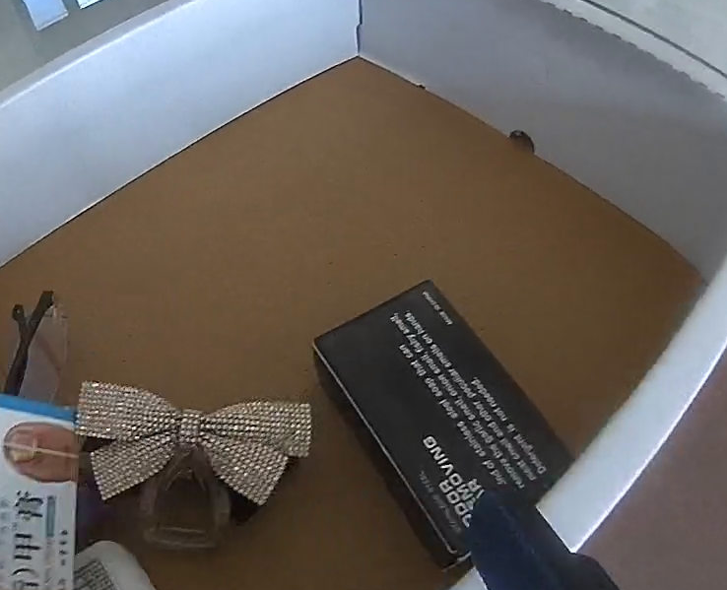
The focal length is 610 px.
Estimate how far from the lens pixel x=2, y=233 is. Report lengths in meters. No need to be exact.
roughly 0.30 m
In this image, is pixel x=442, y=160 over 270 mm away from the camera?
yes
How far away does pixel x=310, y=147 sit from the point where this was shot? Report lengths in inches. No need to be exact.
roughly 15 in
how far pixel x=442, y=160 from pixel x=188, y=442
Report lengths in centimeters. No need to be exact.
roughly 24 cm
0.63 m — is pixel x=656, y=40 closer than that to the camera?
yes
